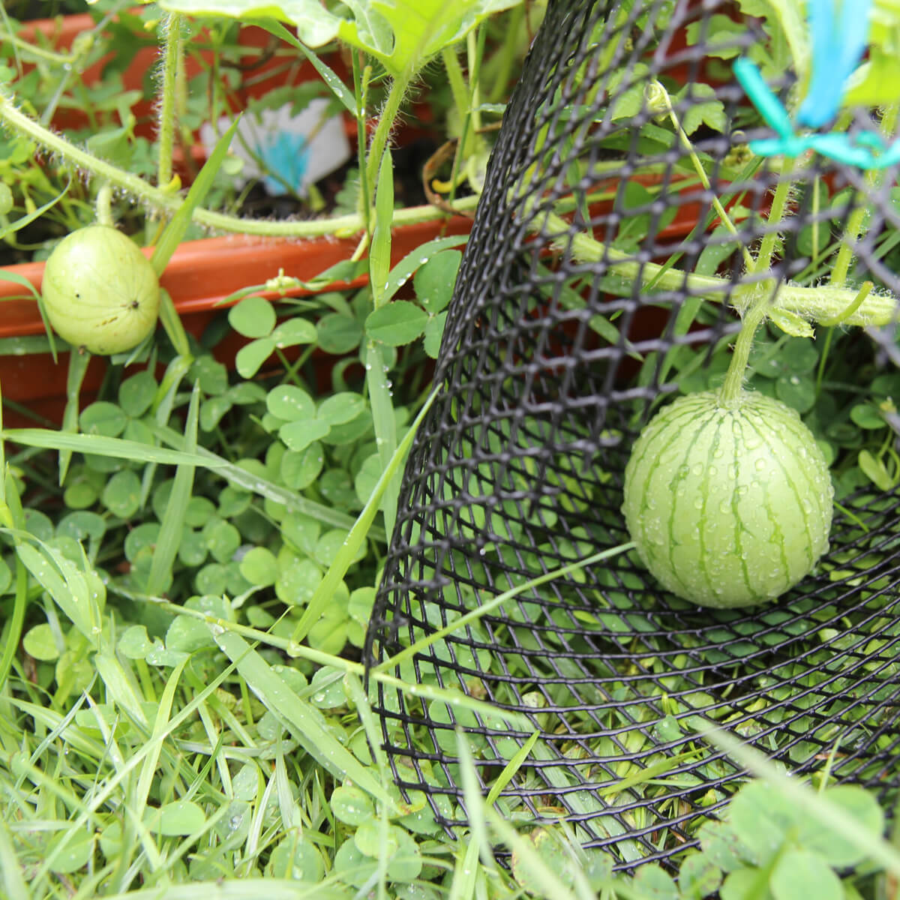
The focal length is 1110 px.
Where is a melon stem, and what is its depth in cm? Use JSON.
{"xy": [742, 355], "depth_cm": 33.4}
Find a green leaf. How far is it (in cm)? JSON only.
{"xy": [355, 534], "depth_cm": 32.2}
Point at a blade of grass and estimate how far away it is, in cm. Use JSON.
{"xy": [347, 665], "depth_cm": 31.6}
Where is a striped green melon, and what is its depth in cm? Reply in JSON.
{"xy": [728, 499], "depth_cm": 32.6}
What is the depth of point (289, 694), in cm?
32.9
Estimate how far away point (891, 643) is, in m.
0.318
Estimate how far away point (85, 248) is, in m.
0.366
